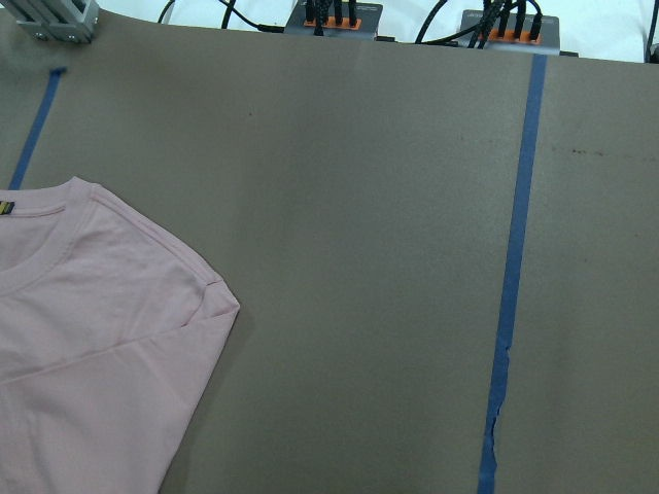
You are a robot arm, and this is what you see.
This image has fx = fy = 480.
pixel <450, 216> depth (from camera): 34 centimetres
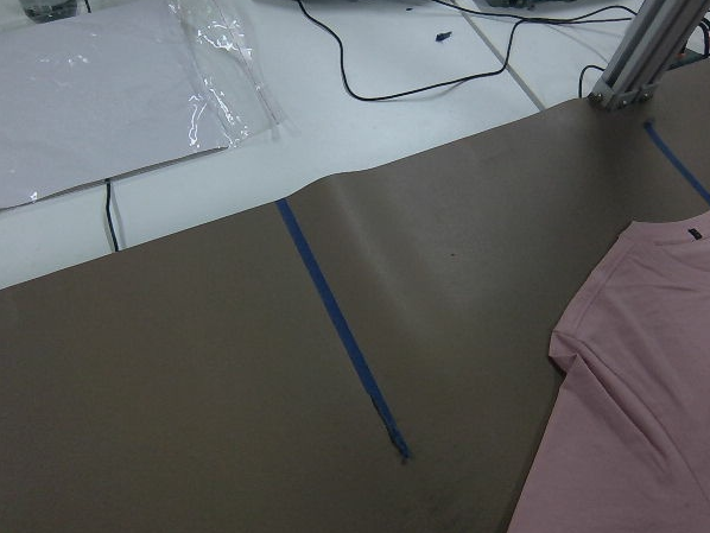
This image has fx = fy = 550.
pixel <455, 169> depth (from camera): 55 centimetres
